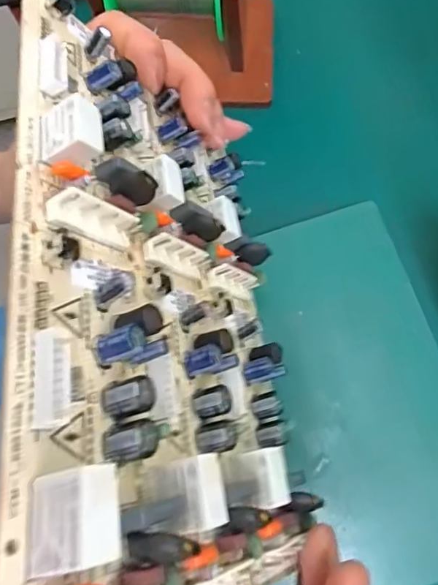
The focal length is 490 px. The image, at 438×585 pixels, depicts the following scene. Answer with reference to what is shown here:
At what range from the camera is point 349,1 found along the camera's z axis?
387 millimetres

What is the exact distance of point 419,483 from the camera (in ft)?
0.979

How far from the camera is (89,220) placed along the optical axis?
0.155 metres

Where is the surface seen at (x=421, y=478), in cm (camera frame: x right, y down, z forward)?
(12.5, 10.4, 29.9)

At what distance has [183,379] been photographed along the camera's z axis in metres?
0.178

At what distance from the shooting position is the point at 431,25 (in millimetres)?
386

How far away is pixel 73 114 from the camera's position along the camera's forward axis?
14.7cm

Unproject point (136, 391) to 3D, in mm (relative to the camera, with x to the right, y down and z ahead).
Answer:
(-21, 24, 141)

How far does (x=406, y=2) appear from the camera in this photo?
1.256 feet

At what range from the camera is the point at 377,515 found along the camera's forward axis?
0.977 feet

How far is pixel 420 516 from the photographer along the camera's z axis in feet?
0.965

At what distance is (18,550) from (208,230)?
123mm

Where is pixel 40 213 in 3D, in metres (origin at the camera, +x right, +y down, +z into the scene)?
(-0.049, -0.026, 0.143)
